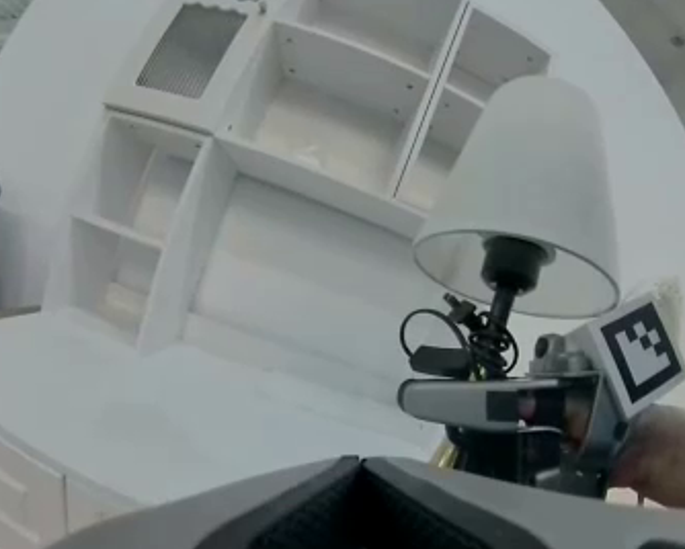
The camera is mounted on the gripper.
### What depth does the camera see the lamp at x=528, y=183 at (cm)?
About 16.9 cm.

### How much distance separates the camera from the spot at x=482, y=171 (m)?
About 0.194 m.

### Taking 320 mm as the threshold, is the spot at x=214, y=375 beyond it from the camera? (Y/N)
Y.

